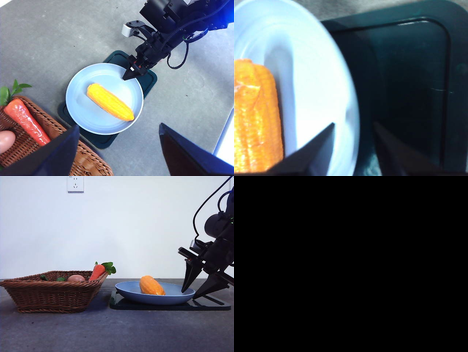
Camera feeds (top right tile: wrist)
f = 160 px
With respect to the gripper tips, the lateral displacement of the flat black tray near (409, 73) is 3.7 centimetres to the right.
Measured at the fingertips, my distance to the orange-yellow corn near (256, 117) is 8.9 centimetres.
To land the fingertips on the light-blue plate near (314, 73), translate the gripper 3.7 centimetres to the left, 3.0 centimetres up and 4.0 centimetres forward.
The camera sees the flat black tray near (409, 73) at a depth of 11.2 centimetres.
